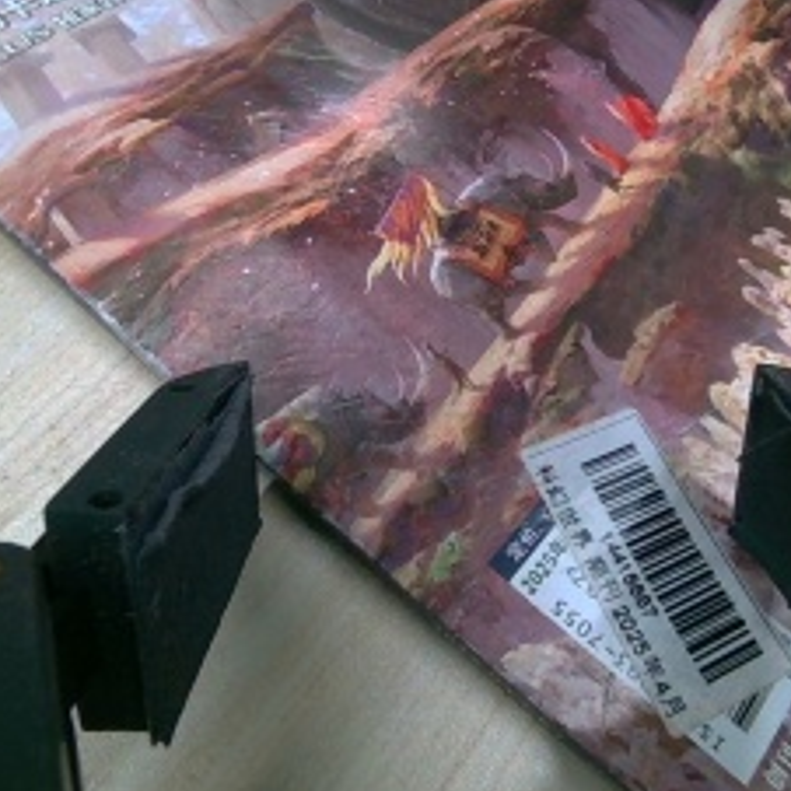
### How long is the barcode sticker located at (x=691, y=631) in reality? No need to be exact. Don't use digits.
Four centimetres.

### The barcode sticker located at (x=691, y=631) or the magazine, which one's closer?
The barcode sticker.

